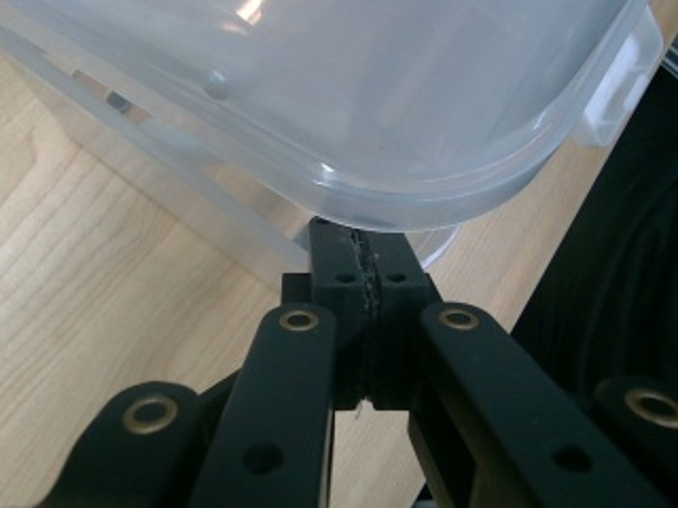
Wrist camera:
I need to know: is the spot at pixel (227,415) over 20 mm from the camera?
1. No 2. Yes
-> 2
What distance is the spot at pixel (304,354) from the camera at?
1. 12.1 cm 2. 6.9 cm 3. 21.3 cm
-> 2
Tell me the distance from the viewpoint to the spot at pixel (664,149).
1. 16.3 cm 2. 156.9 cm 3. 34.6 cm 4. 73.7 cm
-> 3
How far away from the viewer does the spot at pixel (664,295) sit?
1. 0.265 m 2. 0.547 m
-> 1
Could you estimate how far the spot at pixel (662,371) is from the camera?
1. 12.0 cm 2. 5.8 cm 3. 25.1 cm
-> 3
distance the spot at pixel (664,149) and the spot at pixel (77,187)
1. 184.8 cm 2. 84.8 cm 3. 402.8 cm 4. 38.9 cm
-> 4
